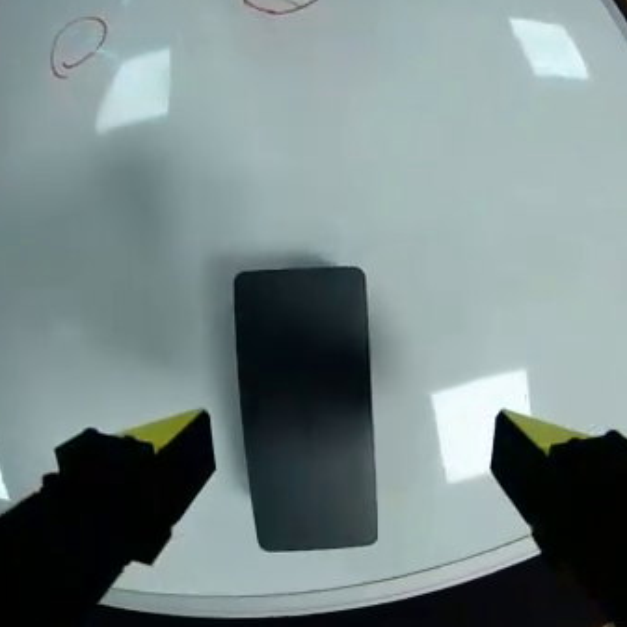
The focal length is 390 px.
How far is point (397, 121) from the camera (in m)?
0.187
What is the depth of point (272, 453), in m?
0.129
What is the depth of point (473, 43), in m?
0.197
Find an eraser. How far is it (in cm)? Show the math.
Pixel: (306, 402)
Opposite edges: (240, 412), (371, 405)
Apparent size = √((371 - 240)² + (412 - 405)²) = 131 px
Real size ≈ 4.7 cm
Distance = focal length · real size / apparent size = 390 · 4.7 / 131 = 14.0 cm
